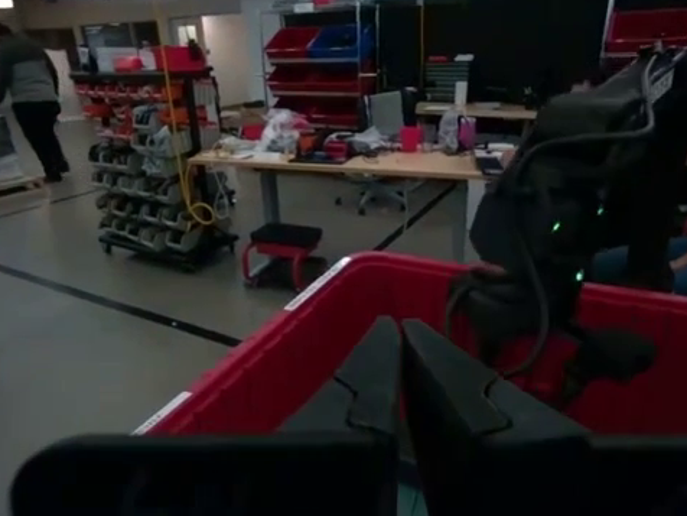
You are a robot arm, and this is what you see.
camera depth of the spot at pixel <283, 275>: 299 cm
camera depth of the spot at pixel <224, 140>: 288 cm
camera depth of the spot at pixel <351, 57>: 450 cm
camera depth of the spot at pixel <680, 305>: 47 cm
